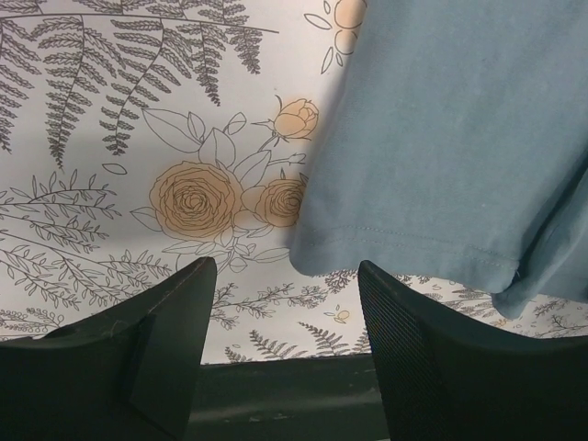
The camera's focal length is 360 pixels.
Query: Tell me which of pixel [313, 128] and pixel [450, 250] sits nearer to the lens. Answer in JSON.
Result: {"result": "pixel [313, 128]"}
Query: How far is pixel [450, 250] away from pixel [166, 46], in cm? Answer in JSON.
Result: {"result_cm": 17.3}
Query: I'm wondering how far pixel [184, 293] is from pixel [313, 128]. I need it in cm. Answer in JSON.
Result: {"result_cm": 8.7}
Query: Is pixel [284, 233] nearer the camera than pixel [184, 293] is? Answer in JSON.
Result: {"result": false}
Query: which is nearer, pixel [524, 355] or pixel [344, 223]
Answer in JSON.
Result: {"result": "pixel [524, 355]"}
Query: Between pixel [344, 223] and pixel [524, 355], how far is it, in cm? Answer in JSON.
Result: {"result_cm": 13.6}
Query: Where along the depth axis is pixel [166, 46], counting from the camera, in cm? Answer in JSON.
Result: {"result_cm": 12.6}
